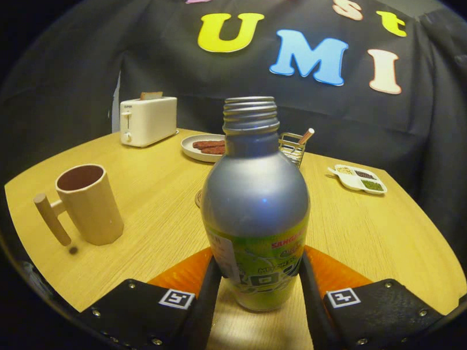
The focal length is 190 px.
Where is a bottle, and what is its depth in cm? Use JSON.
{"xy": [255, 206], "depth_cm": 8.2}
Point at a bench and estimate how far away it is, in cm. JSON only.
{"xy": [378, 230], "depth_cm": 28.7}
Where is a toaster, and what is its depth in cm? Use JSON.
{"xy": [148, 120], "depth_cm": 50.3}
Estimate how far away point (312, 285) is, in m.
0.087
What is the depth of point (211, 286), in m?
0.091
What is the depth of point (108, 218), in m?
0.180
